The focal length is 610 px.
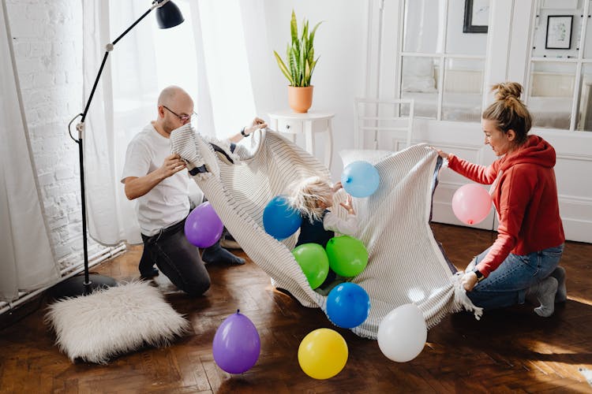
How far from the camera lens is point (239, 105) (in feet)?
14.5

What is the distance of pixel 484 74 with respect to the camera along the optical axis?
3.99 m

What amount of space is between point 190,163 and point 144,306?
680mm

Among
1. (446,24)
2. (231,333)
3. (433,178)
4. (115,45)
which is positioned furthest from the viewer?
(446,24)

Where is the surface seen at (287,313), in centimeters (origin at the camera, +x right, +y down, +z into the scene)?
(-4, 56, 293)

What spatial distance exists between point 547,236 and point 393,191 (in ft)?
2.30

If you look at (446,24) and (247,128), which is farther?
(446,24)

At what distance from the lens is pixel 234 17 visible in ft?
14.1

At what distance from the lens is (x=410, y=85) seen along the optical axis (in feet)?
14.0

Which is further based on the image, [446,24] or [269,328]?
[446,24]

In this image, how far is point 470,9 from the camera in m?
3.93

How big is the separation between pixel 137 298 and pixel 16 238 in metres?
0.65

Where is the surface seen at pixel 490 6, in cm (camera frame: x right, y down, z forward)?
(123, -120, 386)

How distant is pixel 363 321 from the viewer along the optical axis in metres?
2.55

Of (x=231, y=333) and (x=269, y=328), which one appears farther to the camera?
(x=269, y=328)

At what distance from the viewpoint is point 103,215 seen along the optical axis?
3.37 meters

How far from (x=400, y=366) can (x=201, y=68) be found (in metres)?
2.31

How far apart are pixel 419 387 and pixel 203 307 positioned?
1149mm

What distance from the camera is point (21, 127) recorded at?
2771 millimetres

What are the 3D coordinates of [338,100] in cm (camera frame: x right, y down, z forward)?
(32, -72, 458)

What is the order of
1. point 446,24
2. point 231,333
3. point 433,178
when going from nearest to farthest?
point 231,333, point 433,178, point 446,24

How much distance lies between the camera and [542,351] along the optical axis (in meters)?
2.60

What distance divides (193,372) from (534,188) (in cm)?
160
